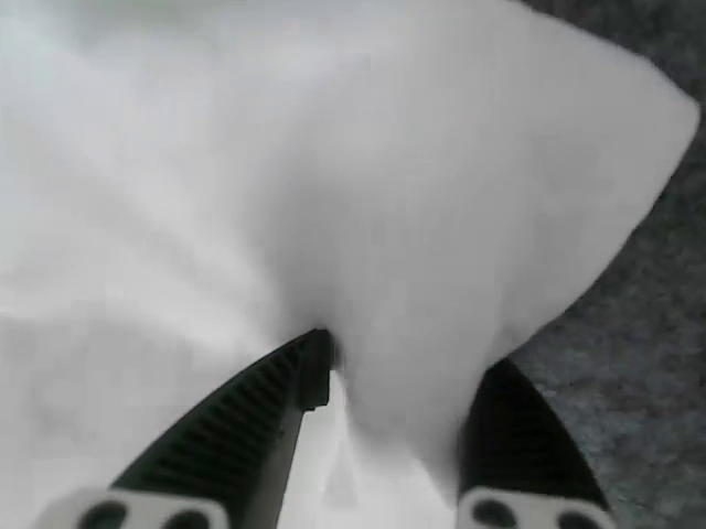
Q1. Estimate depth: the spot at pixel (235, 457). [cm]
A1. The spot at pixel (235, 457) sits about 8.9 cm away.

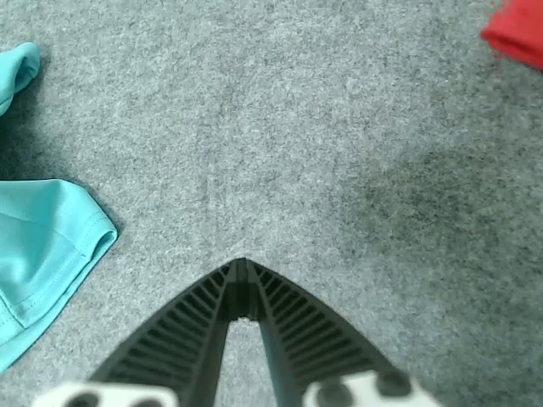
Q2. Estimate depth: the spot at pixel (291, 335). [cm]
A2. The spot at pixel (291, 335) sits about 9.2 cm away.

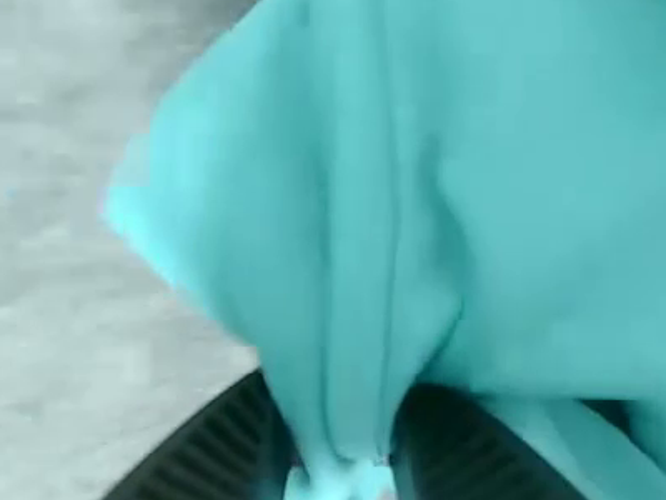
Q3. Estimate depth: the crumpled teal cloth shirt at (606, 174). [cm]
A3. The crumpled teal cloth shirt at (606, 174) sits about 12.3 cm away.

